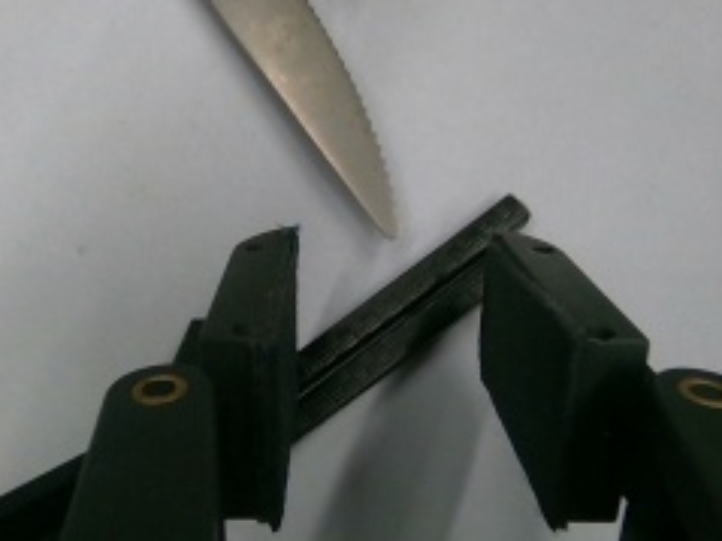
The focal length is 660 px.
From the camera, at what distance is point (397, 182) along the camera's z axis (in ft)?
0.43

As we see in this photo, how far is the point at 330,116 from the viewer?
0.428 feet

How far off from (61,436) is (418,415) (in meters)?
0.06

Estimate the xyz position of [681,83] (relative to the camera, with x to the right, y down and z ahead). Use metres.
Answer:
(0.068, -0.040, 0.139)

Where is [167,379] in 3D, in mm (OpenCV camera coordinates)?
(-21, 12, 70)

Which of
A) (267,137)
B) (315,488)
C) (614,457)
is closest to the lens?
(614,457)

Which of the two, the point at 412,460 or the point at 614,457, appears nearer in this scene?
the point at 614,457

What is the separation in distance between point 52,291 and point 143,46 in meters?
0.06

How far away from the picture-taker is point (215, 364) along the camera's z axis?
0.07 m

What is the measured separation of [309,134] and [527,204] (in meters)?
0.04

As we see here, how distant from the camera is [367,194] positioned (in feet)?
0.41

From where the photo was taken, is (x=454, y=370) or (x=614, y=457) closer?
(x=614, y=457)

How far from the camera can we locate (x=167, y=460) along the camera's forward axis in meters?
0.06

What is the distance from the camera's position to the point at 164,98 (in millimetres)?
138

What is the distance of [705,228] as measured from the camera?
0.13 m

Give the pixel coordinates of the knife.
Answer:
(300, 46)

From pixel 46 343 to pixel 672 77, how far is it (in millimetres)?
138

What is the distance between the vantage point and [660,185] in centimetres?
13.2
